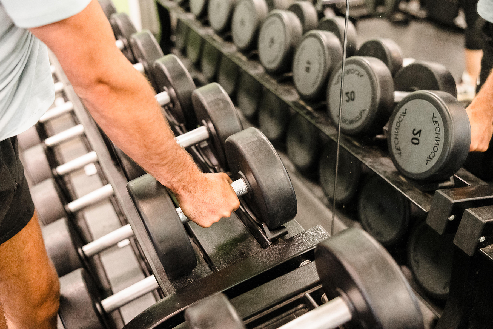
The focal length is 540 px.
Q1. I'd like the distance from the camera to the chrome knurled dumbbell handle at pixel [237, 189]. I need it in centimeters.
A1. About 98.5cm

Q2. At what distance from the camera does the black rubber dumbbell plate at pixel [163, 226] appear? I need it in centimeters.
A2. About 91.9cm

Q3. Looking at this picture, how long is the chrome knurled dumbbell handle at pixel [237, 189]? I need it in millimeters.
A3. About 136mm

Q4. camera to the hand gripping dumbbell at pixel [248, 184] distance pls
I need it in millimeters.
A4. About 994mm

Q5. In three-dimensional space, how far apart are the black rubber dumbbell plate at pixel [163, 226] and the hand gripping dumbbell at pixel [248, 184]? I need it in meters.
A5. About 0.177m

